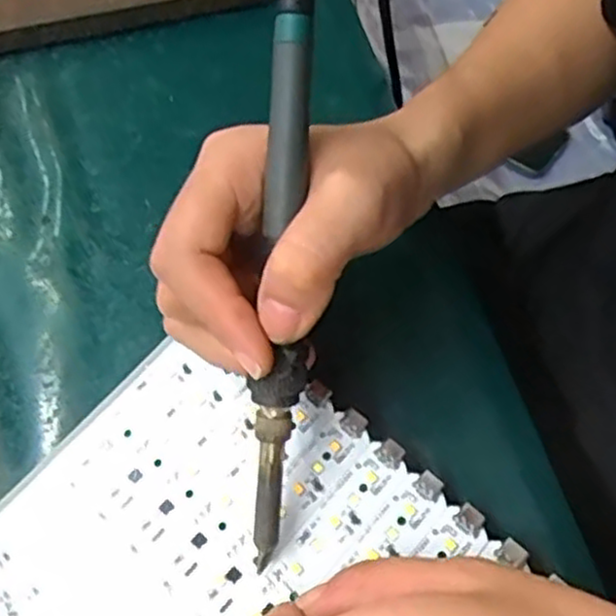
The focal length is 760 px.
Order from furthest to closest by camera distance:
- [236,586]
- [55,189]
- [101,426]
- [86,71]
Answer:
[86,71] → [55,189] → [101,426] → [236,586]

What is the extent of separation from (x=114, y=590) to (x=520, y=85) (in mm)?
252

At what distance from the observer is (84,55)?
1.332ft

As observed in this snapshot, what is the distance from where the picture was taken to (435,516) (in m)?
0.263

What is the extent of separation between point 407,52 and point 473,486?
702 mm

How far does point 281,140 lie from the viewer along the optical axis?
231 mm

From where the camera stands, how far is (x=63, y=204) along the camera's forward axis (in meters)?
0.352

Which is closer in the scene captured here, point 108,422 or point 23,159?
point 108,422

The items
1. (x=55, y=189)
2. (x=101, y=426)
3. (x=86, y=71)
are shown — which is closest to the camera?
(x=101, y=426)

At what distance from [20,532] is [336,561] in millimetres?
114

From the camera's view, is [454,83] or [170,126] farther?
[170,126]

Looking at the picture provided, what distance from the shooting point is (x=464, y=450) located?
29.0cm

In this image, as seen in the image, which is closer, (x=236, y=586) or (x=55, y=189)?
(x=236, y=586)

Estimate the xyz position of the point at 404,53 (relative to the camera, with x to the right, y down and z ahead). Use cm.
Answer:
(11.4, -30.0, 87.8)

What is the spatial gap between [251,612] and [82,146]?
0.234m

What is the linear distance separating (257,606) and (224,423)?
0.212 feet

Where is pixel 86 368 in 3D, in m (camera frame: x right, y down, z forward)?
(-0.091, 0.025, 0.313)

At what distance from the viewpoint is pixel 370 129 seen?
0.262m

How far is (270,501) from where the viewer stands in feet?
0.820

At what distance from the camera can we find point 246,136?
0.786 ft

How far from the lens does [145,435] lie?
0.288 m

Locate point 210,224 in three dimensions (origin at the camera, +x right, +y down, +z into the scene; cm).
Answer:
(-2.9, -2.5, 22.7)

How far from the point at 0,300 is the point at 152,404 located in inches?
3.66
